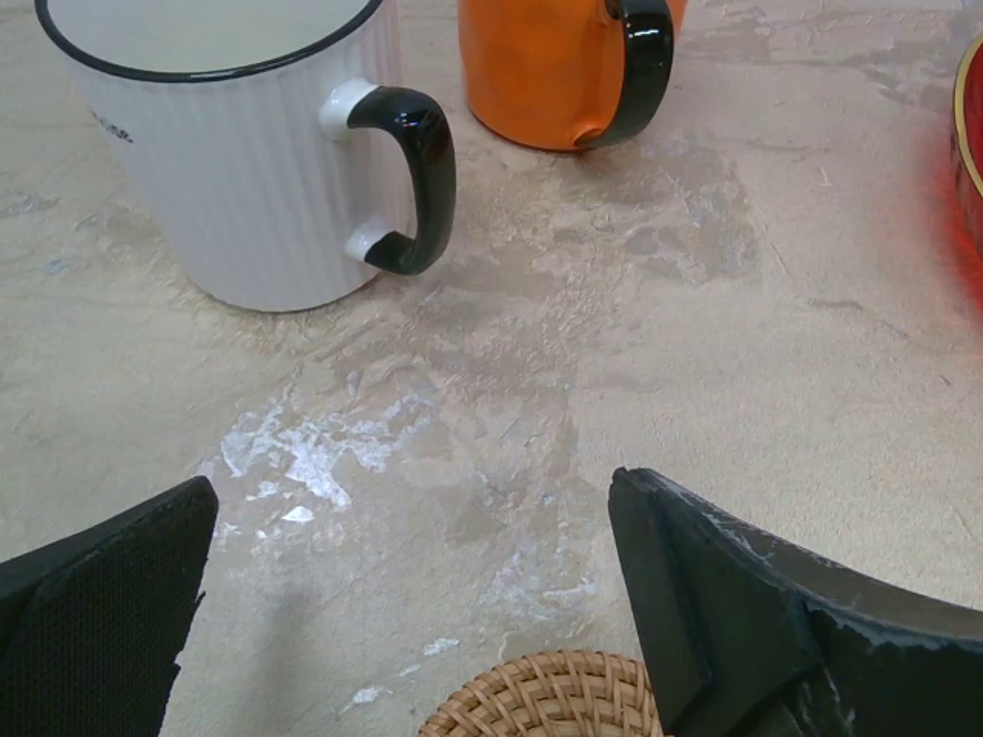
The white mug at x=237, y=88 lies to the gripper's left.
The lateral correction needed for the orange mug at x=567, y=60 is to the right.
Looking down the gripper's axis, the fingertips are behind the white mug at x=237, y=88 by 6.4 centimetres.
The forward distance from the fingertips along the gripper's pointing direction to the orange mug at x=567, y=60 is 15.1 centimetres.
